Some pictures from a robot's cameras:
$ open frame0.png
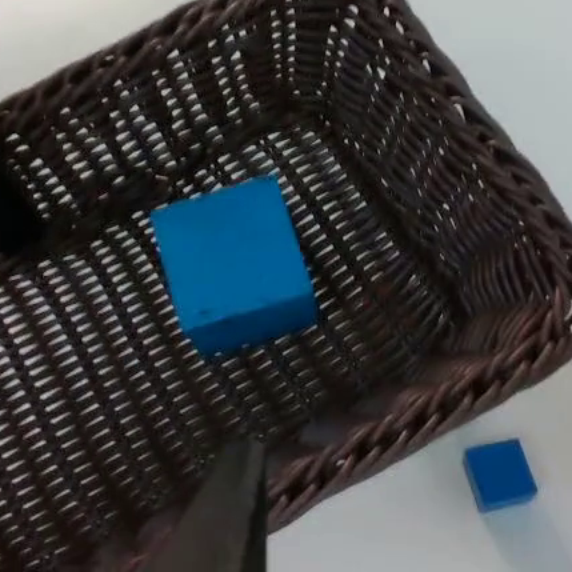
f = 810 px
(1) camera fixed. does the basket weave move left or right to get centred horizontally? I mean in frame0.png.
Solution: Right
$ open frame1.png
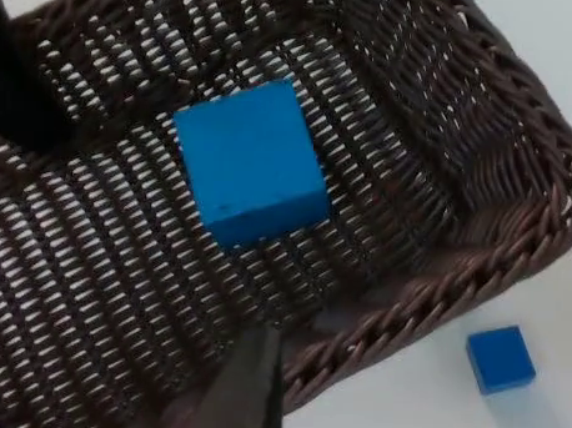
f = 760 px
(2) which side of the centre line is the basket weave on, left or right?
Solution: Left
